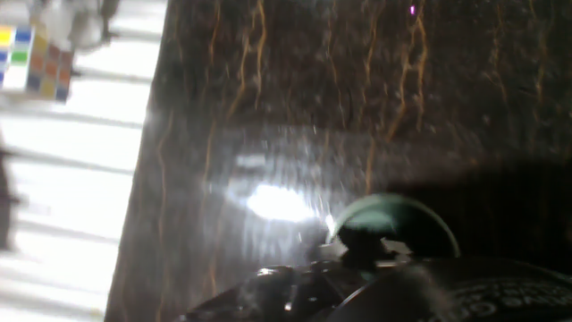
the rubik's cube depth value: 346mm
